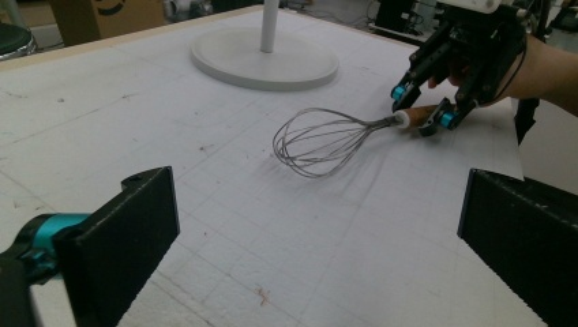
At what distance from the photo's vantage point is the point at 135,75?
1.131 feet

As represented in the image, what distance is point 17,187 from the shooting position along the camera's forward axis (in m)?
0.196

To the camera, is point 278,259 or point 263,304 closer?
point 263,304

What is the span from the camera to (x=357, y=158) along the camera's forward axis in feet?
0.912

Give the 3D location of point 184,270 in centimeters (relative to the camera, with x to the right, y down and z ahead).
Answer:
(-5.9, 6.0, 16.7)

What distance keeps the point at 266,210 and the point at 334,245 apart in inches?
2.09

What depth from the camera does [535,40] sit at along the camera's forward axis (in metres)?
0.320

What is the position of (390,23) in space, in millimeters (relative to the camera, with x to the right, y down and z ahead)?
(1001, -1383, 2907)

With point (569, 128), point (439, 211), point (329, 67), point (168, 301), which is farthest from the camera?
point (569, 128)

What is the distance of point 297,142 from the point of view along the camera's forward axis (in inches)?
11.22

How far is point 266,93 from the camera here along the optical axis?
357 mm

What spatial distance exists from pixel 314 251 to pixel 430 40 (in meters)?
0.276

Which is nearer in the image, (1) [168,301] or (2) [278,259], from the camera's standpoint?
(1) [168,301]

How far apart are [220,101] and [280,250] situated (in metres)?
0.199

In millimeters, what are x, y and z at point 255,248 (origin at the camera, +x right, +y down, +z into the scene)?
(-21, 53, 185)

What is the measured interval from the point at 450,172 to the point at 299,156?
147 mm

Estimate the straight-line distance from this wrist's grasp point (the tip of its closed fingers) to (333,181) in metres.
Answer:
0.136

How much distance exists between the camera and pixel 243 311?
0.154m

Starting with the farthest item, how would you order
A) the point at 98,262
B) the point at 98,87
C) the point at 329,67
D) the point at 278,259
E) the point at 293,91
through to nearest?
the point at 329,67 > the point at 293,91 > the point at 98,87 > the point at 278,259 > the point at 98,262

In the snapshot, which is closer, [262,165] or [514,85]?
[262,165]

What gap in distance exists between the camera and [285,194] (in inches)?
8.94

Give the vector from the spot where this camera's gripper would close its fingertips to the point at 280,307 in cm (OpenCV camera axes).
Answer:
(-1.4, 7.0, 4.5)

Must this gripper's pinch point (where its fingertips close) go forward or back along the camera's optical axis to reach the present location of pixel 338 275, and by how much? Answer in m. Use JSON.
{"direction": "forward", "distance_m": 0.065}

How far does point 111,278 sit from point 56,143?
229 mm

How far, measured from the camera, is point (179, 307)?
15.1cm

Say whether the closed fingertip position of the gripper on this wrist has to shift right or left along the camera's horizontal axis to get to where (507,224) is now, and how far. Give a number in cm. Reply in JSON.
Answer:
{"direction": "right", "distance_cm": 4.3}

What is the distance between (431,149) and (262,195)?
0.197 metres
